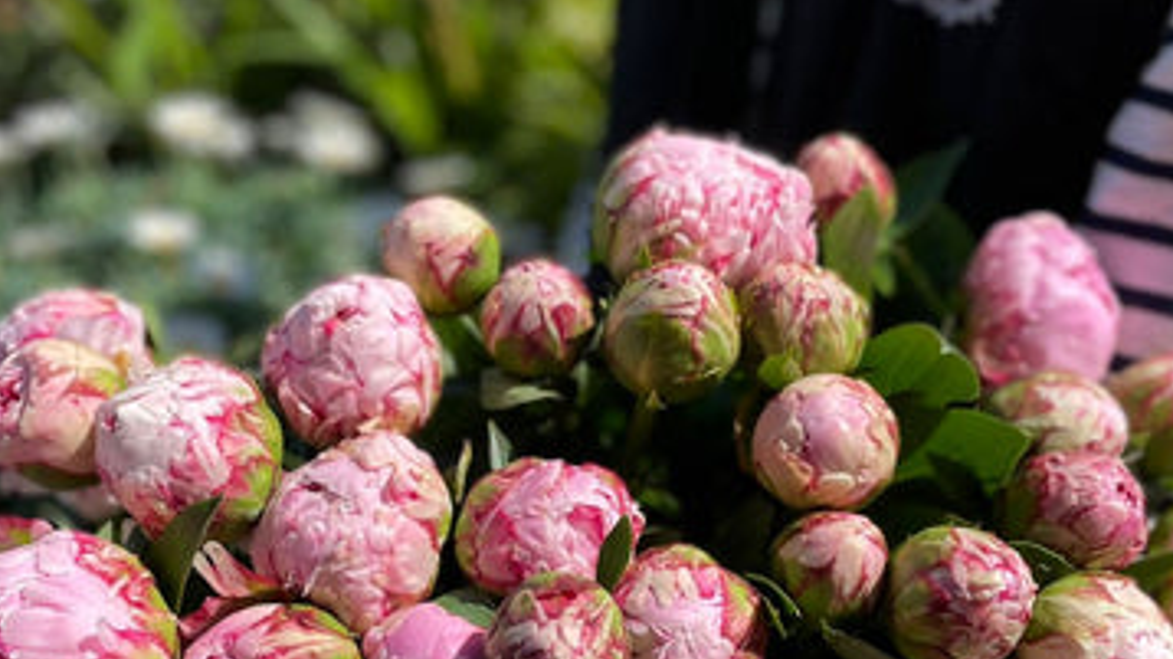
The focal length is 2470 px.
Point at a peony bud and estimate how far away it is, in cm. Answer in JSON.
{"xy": [702, 208], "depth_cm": 75.0}
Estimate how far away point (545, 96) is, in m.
1.61
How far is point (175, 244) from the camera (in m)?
1.37
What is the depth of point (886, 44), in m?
0.92
